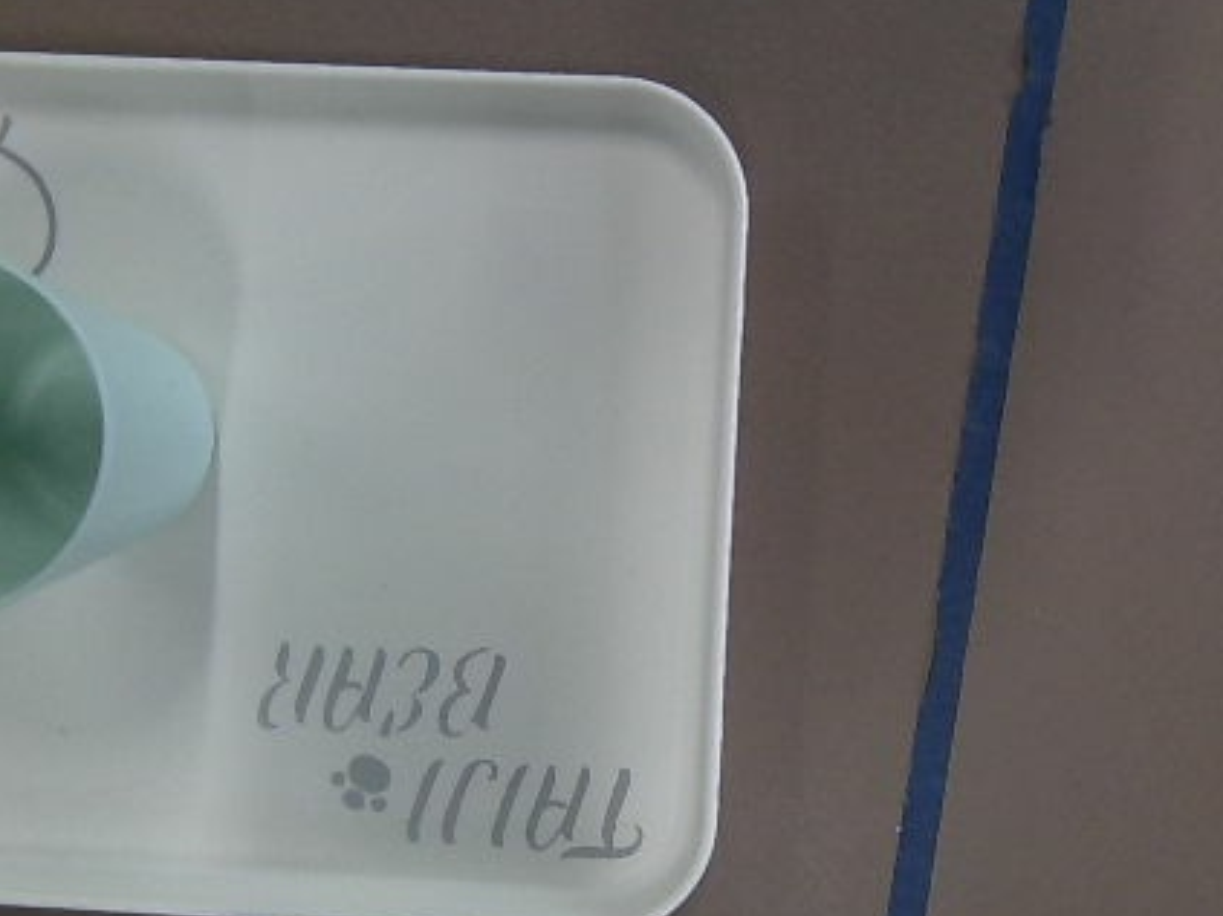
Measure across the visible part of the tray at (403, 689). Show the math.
Real span: about 22.5 cm
Edge pixels: (223, 915), (257, 66)
Span in the image = sqrt((257 - 223)^2 + (915 - 66)^2) = 850 px
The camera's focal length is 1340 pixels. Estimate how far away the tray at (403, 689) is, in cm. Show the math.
Distance = focal length * real span / span in the image = 1340 * 22.5 / 850 = 35.5 cm
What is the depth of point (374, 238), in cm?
35.0
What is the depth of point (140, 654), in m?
0.359
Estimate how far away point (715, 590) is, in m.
0.353
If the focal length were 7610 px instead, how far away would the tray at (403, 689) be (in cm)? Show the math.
Distance = focal length * real span / span in the image = 7610 * 22.5 / 850 = 201.4 cm
